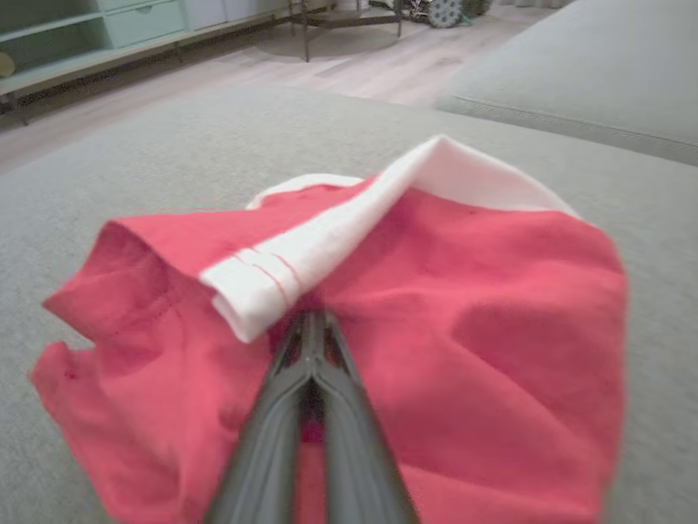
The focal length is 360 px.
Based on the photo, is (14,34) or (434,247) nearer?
(434,247)

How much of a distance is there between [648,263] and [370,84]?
1.645 meters

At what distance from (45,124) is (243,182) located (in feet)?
5.873

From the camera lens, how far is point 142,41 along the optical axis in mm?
1754

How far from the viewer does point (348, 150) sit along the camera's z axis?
0.975 ft

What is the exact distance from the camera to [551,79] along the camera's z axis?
50.8 cm

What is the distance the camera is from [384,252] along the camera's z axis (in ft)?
0.441

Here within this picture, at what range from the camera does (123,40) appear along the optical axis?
1681 mm

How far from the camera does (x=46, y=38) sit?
4.852ft

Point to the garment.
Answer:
(468, 306)

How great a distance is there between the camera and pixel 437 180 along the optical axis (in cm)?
14.1

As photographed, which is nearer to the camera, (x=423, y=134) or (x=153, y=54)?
(x=423, y=134)

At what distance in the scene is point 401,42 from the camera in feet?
7.192

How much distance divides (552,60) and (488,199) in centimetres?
53.6

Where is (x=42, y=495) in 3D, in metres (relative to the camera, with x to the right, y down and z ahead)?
(-0.123, 0.094, 0.122)

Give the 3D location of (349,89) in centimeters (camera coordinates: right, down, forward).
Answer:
(-0.2, -72.6, 159.5)

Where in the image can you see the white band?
[272, 279]

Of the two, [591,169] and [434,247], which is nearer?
[434,247]

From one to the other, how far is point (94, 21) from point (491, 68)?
190.9 cm
